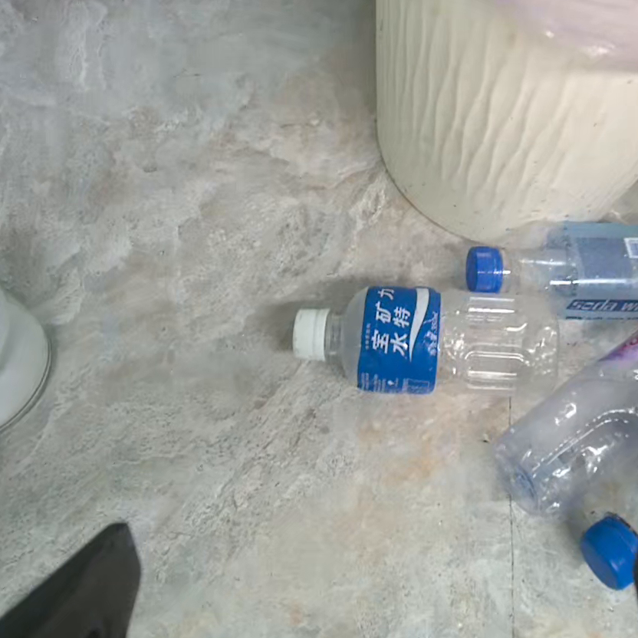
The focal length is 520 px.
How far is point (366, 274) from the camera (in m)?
0.389
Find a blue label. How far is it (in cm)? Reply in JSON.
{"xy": [399, 321], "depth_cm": 30.6}
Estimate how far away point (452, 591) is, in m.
0.299
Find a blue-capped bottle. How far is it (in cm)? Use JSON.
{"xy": [609, 270], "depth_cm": 34.1}
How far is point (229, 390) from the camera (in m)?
0.342
